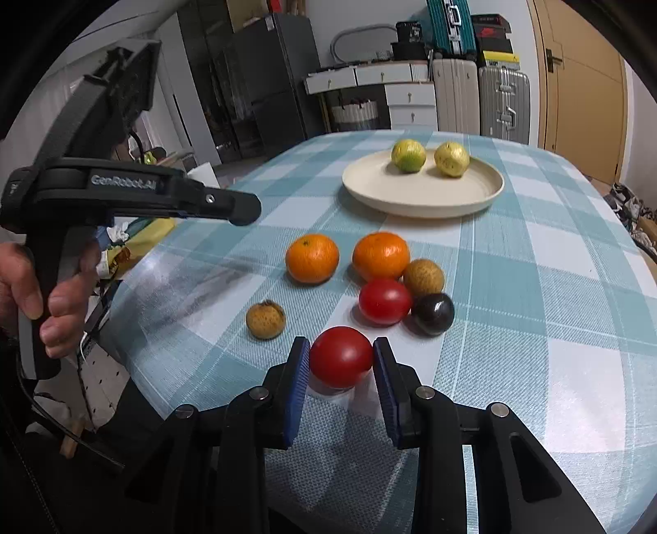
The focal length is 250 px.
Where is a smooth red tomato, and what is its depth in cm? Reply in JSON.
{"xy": [341, 355], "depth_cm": 11.0}
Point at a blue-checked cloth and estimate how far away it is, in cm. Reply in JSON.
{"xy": [550, 286], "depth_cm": 14.9}
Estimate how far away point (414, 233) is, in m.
0.22
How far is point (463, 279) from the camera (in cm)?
17.4
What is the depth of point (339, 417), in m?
0.12
